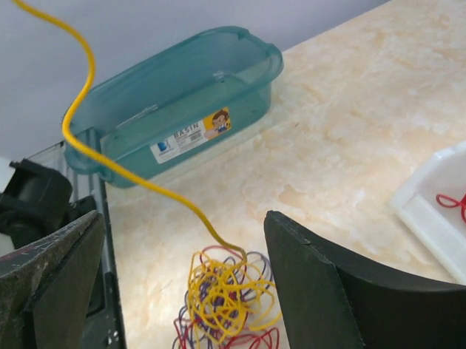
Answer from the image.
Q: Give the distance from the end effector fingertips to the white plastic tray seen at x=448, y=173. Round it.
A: 28 cm
